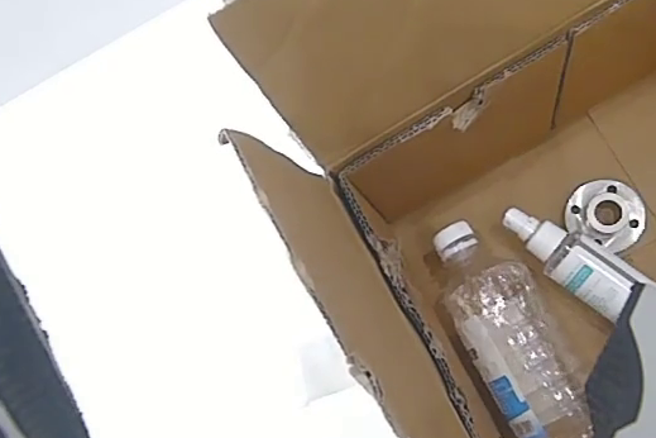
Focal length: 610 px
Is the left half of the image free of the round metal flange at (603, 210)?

Yes.

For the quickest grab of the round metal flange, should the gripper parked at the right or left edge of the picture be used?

Right.

